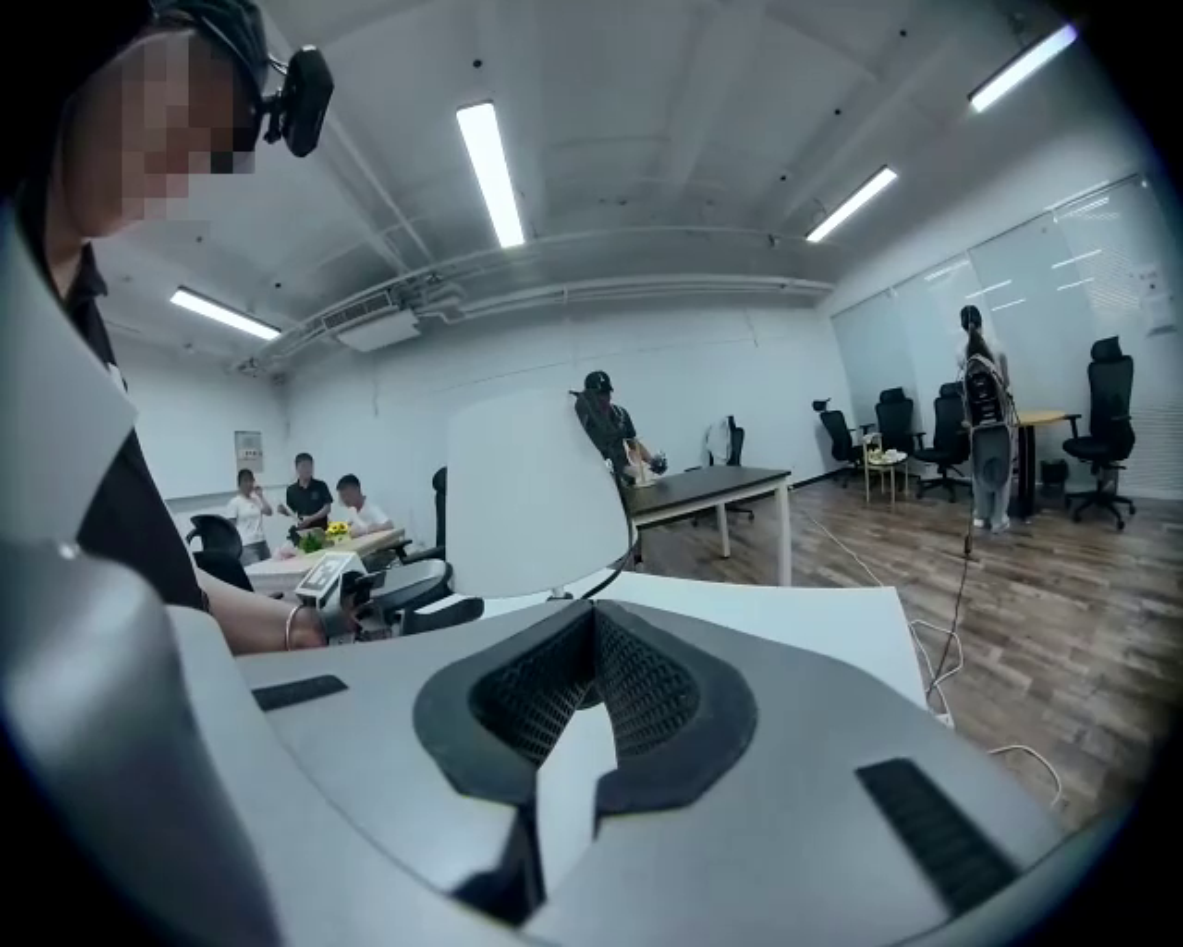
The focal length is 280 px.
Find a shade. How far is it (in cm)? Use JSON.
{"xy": [527, 491], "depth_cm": 24.5}
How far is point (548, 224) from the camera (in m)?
2.63
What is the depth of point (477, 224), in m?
2.23
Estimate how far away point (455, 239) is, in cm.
233.6
